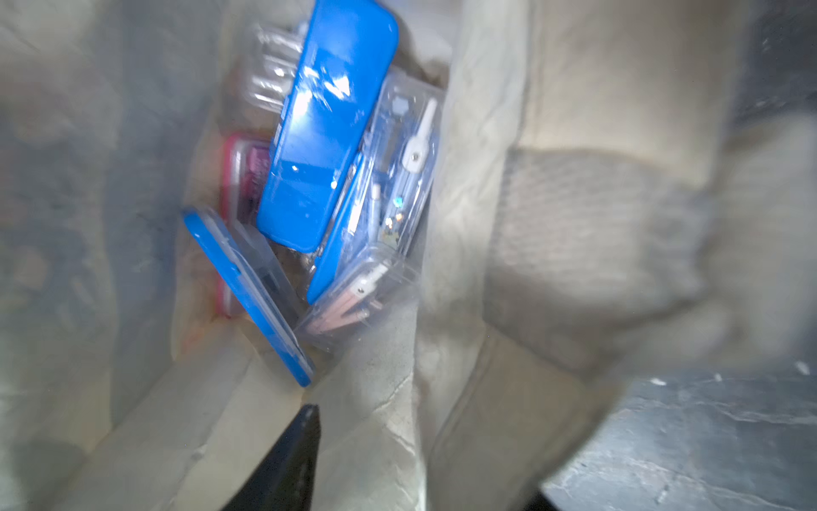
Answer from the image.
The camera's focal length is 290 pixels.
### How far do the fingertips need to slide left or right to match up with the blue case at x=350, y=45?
2.3 centimeters to the left

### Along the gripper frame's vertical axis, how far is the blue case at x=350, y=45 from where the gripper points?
11.1 centimeters up

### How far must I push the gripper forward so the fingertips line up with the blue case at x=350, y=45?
approx. 10.0 centimeters

